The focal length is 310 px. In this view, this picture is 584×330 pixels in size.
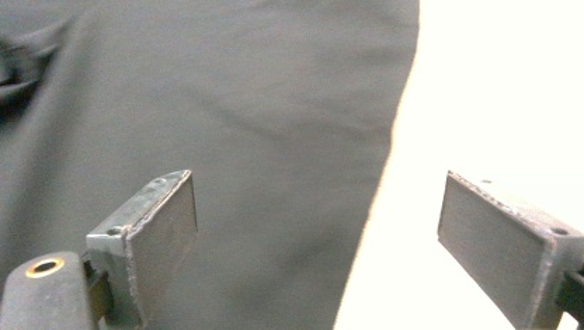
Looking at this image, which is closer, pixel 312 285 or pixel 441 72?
pixel 312 285

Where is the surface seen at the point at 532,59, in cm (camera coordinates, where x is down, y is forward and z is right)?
(-7.0, 20.1, 16.0)

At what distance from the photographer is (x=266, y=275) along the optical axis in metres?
0.147

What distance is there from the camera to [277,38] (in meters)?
0.230

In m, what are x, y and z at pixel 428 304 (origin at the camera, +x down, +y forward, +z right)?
(0.064, 0.139, 0.063)

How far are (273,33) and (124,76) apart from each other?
0.374 ft

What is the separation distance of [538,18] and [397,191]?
183 mm

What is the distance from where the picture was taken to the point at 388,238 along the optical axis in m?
0.153

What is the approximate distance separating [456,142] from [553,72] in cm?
9.0

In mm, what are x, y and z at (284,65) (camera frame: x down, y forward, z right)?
(-71, 216, -5)

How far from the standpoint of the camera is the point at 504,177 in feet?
0.525

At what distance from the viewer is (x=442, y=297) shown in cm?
14.0

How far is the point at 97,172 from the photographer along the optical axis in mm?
178

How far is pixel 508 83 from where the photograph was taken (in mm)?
192

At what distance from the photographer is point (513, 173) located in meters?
0.161

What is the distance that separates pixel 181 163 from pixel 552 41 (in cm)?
26.0

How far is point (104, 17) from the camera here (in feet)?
0.802

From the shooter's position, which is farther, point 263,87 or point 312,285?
point 263,87

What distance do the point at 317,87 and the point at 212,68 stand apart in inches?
3.07

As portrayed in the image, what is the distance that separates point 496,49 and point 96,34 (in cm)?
29.9
